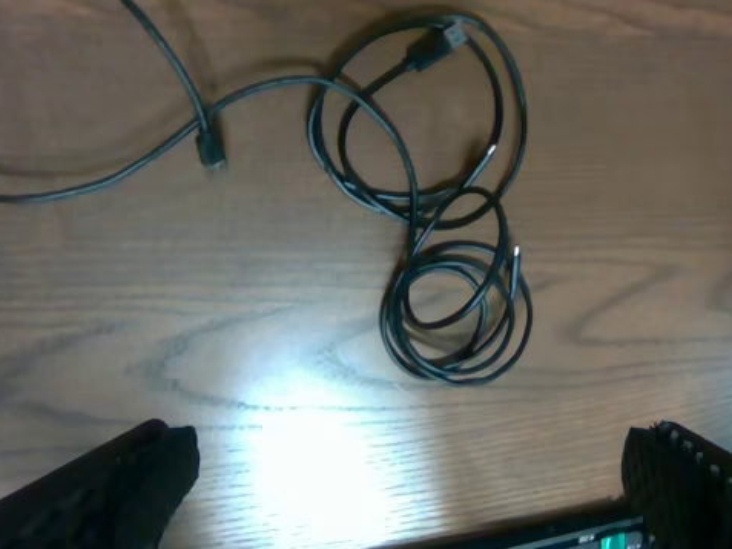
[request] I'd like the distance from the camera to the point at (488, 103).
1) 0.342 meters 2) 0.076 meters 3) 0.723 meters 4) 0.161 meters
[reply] 1
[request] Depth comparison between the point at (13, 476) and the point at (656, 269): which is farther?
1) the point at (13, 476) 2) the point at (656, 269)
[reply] 2
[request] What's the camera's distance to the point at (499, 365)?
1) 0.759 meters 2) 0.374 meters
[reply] 2
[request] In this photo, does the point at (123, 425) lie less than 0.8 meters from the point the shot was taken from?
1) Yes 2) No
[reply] 1
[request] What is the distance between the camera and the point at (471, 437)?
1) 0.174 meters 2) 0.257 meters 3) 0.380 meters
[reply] 3
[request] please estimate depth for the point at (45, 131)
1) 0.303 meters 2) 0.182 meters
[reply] 1
